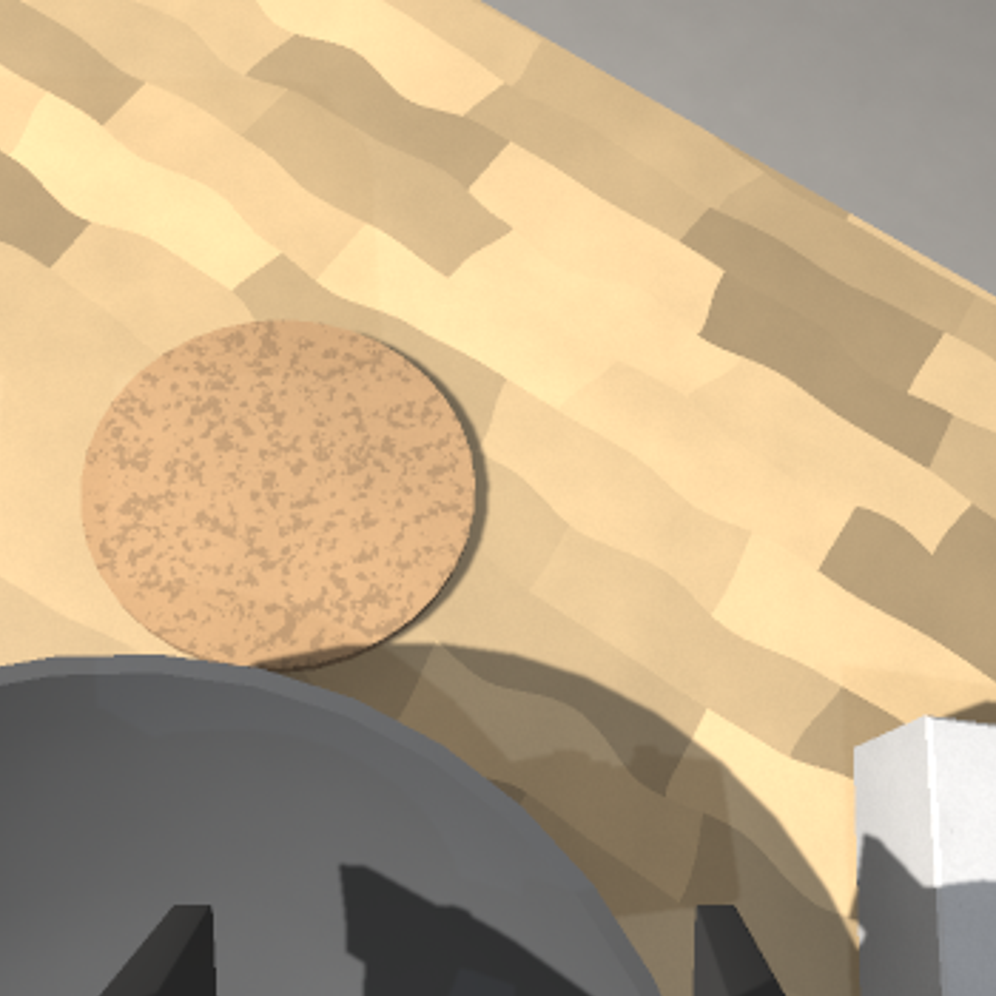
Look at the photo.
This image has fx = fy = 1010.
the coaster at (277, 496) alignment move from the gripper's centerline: Left 4 cm, up 6 cm.
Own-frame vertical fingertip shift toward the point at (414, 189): Up.
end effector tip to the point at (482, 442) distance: 12 cm.
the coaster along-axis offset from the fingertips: 8 cm.
